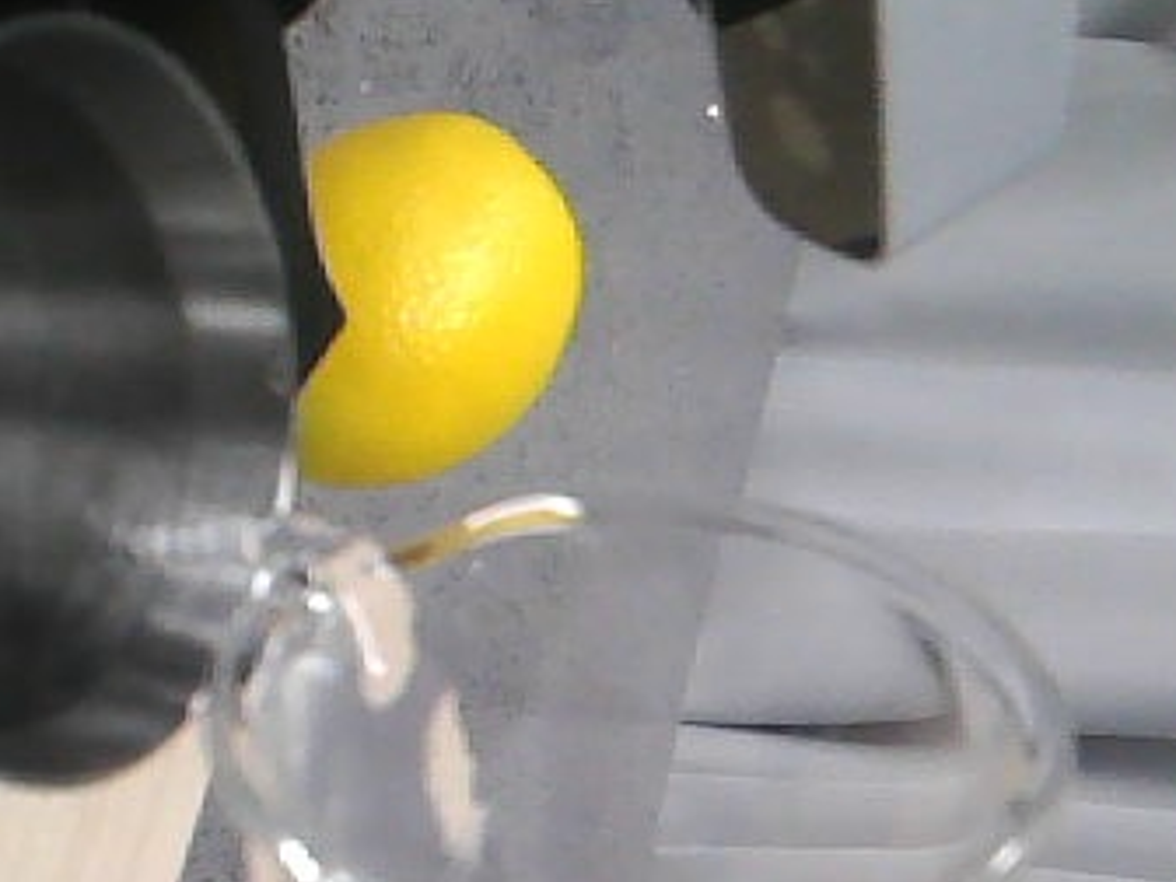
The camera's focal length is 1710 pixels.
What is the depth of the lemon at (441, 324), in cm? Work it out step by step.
Real size ≈ 7.0 cm
Edge pixels: (435, 471), (451, 114)
Size in pixels = √((451 − 435)² + (471 − 114)²) = 357 px
Distance from the camera = focal length × real size ÷ size in pixels = 1710 × 7.0 ÷ 357 = 33.5 cm
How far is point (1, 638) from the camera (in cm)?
11.6
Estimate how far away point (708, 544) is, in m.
0.144
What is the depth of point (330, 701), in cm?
12.7
